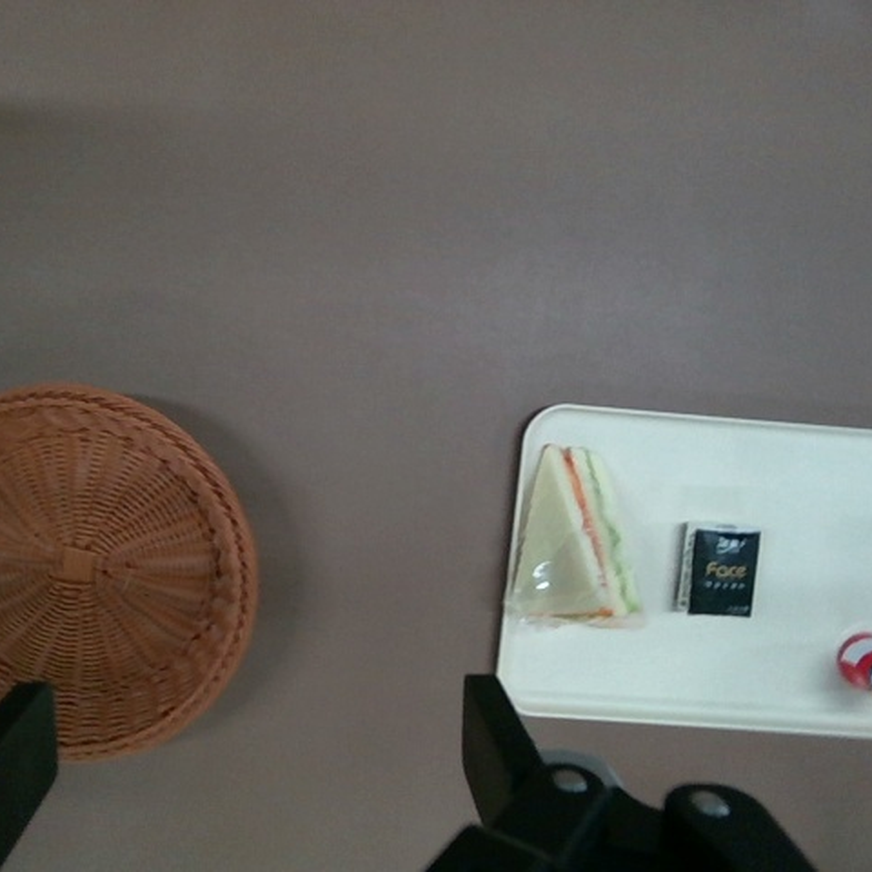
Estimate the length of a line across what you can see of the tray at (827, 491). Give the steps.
Actual size ≈ 26.7 cm
Opposite edges: (709, 725), (733, 420)
Size in pixels = sqrt((733 - 709)^2 + (725 - 420)^2) = 306 px
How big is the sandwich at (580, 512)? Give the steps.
Actual size ≈ 14.6 cm
Opposite edges: (573, 621), (585, 449)
Size in pixels = sqrt((585 - 573)^2 + (621 - 449)^2) = 172 px
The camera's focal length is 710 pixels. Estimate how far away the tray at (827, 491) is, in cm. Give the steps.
Distance from the camera = focal length * actual size / size in pixels = 710 * 26.7 / 306 = 62.0 cm
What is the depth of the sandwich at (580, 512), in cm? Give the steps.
Distance from the camera = focal length * actual size / size in pixels = 710 * 14.6 / 172 = 60.3 cm
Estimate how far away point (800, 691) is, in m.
0.611
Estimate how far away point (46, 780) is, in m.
0.141
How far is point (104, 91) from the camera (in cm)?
54.9
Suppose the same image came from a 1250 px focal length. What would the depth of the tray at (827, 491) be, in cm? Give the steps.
Distance from the camera = focal length * actual size / size in pixels = 1250 * 26.7 / 306 = 109.1 cm
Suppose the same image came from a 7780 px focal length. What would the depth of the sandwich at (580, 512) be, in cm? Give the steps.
Distance from the camera = focal length * actual size / size in pixels = 7780 * 14.6 / 172 = 660.4 cm
